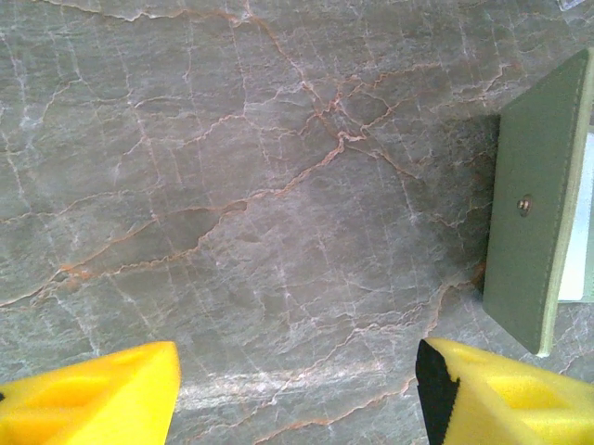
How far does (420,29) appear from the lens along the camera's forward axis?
181mm

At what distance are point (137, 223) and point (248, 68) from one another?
79 mm

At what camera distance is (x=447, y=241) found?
0.618 feet

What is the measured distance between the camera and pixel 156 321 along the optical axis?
144mm

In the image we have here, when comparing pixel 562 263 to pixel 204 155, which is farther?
pixel 204 155

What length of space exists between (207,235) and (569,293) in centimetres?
20.2

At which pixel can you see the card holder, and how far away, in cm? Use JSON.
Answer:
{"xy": [534, 222], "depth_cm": 13.7}

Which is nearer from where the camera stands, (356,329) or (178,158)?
(178,158)

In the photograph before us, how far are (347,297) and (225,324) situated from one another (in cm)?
5.7

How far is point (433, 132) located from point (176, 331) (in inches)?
6.03

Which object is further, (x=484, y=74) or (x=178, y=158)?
(x=484, y=74)

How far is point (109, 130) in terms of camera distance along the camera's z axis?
0.138 m

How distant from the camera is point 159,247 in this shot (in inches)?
5.67

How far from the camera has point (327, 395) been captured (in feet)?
0.553

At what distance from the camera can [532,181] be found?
0.469ft

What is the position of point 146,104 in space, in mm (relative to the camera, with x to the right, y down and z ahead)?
(-57, -47, 142)

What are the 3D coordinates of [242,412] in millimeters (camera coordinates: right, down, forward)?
(-21, 81, 156)

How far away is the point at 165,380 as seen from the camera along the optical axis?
0.086 meters
